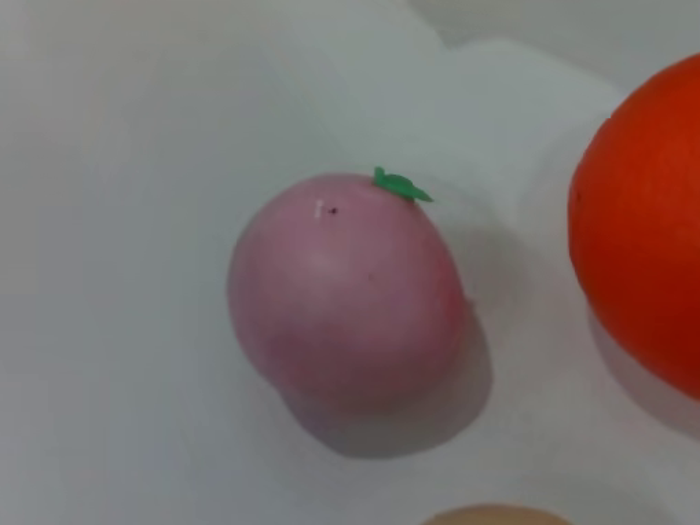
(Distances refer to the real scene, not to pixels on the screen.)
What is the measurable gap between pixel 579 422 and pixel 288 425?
85mm

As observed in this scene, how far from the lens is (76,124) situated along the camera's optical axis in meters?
0.295

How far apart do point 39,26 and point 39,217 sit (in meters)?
0.076

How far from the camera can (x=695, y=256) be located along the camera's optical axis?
0.581 ft

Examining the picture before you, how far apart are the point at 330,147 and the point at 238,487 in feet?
0.363

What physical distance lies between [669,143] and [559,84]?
8.2cm

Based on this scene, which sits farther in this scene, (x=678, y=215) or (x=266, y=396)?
(x=266, y=396)

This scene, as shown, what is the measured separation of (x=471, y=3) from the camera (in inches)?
10.92

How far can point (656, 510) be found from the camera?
8.75 inches

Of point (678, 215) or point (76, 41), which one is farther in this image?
point (76, 41)

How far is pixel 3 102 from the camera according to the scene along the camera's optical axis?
11.98 inches

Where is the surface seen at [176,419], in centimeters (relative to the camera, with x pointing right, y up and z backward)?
(-5.3, -4.9, -25.7)

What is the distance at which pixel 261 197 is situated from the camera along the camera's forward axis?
27.2cm

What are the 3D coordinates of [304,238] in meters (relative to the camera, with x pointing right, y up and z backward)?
(-0.011, 0.006, -0.205)

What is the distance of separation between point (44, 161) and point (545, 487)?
19.8 centimetres

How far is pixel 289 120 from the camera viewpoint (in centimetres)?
27.9

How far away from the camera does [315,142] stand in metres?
0.274

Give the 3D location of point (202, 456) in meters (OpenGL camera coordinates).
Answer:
(-0.044, -0.059, -0.252)

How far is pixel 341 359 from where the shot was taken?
0.670ft

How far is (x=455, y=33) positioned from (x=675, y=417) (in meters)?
0.138
